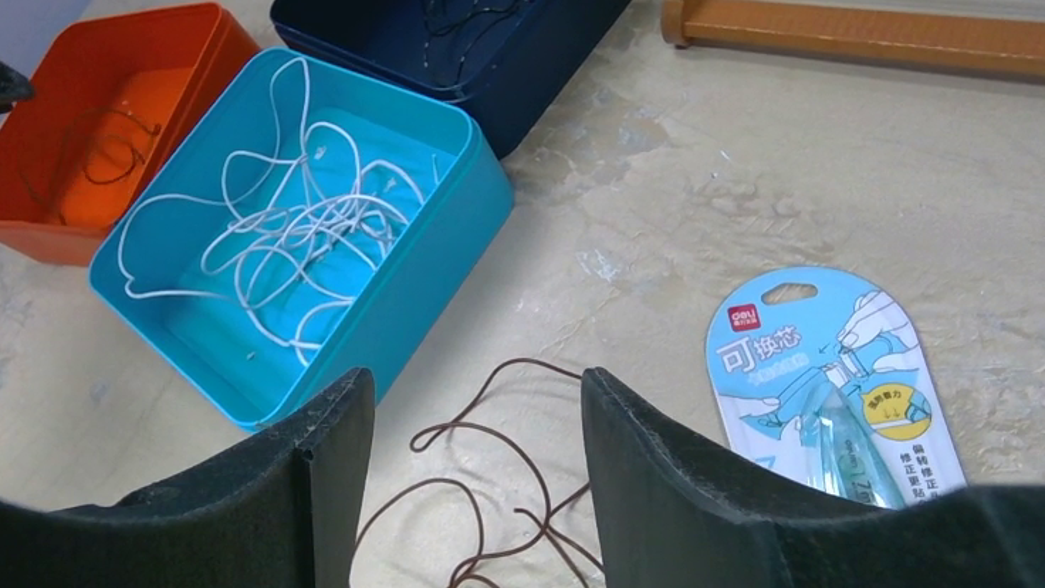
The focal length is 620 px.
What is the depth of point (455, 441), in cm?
29.7
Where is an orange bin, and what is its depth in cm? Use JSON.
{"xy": [138, 68], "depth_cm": 52.1}
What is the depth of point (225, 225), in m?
0.410
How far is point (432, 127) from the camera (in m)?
0.342
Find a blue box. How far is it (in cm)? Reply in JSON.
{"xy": [411, 129], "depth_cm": 36.8}
